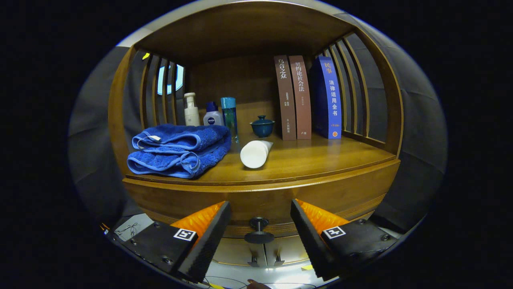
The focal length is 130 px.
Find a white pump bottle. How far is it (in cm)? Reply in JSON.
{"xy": [191, 109], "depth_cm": 32.5}
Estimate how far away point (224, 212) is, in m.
0.112
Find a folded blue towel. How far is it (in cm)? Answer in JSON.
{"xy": [178, 149], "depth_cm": 16.5}
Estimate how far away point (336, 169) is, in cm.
14.8
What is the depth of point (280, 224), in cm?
14.0
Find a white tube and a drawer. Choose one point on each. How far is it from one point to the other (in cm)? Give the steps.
White tube: at (255, 153), depth ≈ 17.1 cm
Drawer: at (340, 196), depth ≈ 13.5 cm
Difference in the image plane ≈ 12.7 cm
Depth difference = 17.1 - 13.5 = 3.6 cm
Straight-line distance = √(difference in the image plane² + depth difference²) = √(12.7² + 3.6²) = 13.2 cm
